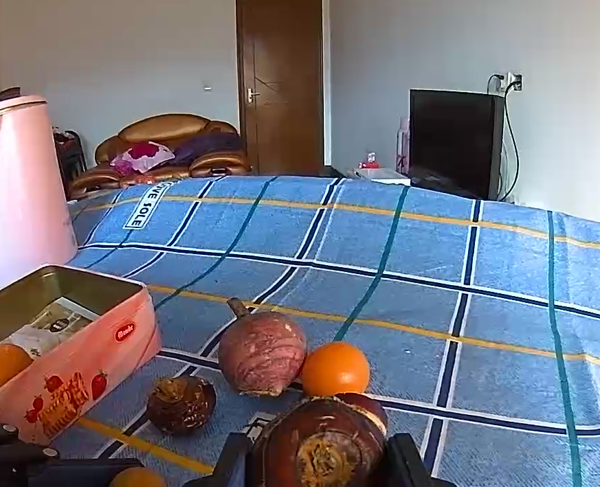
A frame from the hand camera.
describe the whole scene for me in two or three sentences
a blue checked cloth with white, navy, green and yellow lines covers the surface in front, with some round produce, a pink tin with strawberries on it and a tall pink container at the left. dark gripper jaws at the bottom are around a shiny dark brown round item. behind that there's a brown leather sofa, a wooden door and a black tv screen against plain walls.
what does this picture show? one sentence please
a gripper at a dark brown round item on a blue checked cloth, with other produce and a pink tin nearby and a living room behind.
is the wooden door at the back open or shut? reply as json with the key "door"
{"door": "shut"}
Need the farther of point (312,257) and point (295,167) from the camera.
Point (295,167).
